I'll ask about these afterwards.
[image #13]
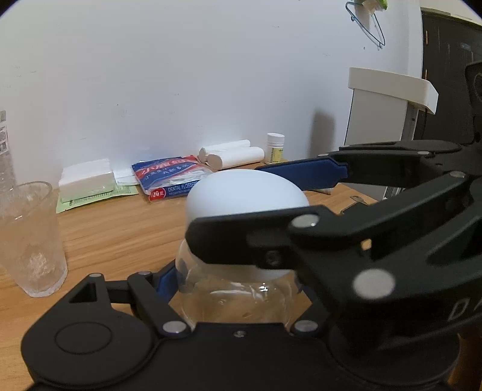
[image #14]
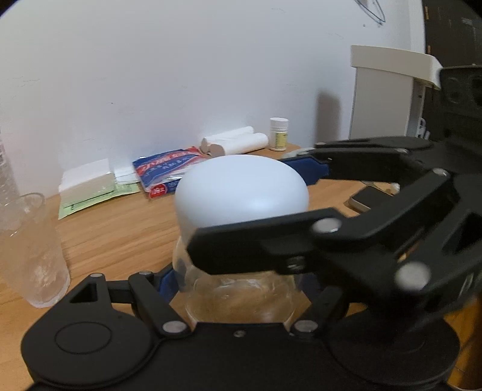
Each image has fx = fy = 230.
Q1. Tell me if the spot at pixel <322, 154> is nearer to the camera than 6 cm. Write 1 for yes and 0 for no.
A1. 0

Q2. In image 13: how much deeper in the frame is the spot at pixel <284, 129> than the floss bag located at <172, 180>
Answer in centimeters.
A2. roughly 27.7 cm

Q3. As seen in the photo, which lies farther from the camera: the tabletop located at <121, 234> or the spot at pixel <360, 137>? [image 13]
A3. the spot at pixel <360, 137>

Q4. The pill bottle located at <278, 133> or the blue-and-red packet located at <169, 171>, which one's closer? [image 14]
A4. the blue-and-red packet

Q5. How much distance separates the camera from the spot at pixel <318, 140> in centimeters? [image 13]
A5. roughly 69.8 cm

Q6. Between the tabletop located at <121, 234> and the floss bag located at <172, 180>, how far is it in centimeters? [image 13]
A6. roughly 11.7 cm

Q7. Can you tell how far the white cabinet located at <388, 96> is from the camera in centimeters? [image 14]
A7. roughly 39.9 cm

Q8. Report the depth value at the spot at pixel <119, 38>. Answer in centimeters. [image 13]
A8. roughly 25.9 cm

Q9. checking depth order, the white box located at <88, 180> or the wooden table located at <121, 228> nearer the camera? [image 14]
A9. the wooden table

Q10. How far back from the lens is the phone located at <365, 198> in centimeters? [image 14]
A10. roughly 27.0 cm

